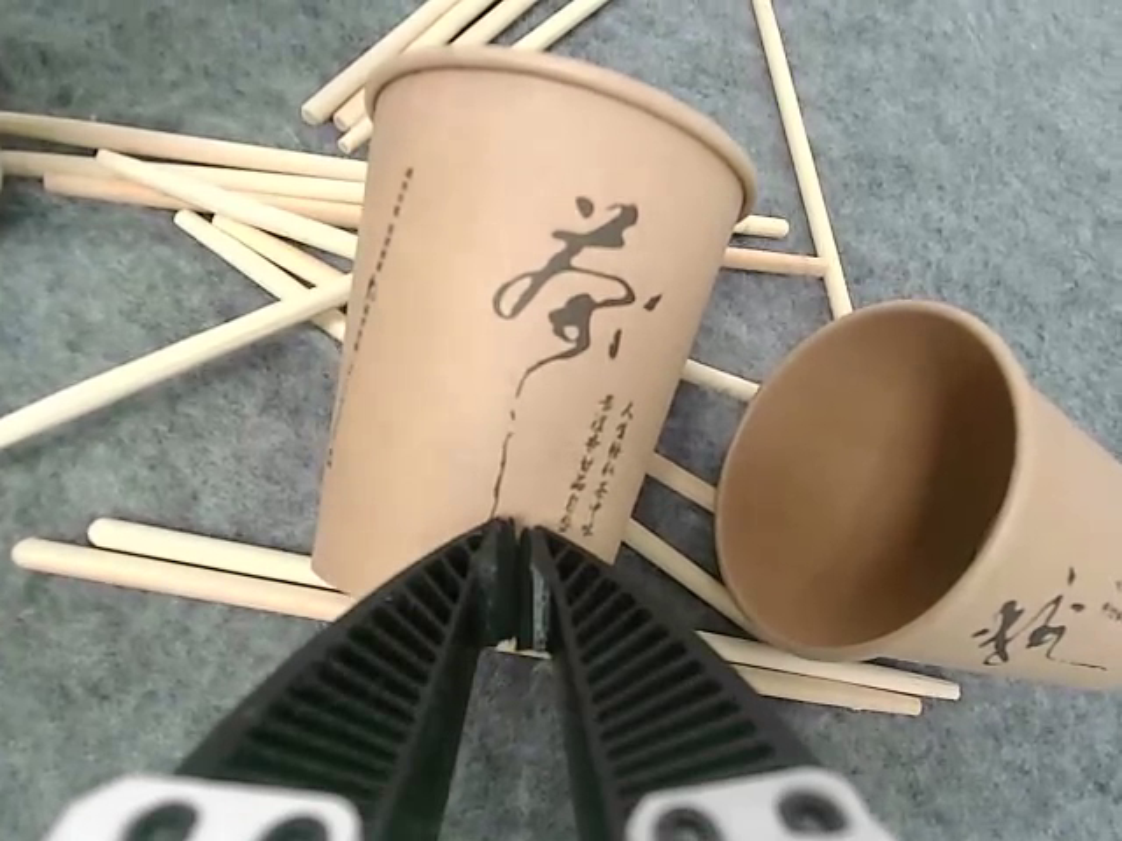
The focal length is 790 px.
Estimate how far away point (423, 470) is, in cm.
12.4
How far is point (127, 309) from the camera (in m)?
0.166
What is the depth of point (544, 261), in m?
0.116
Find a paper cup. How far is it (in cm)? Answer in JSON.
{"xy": [917, 512], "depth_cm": 19.0}
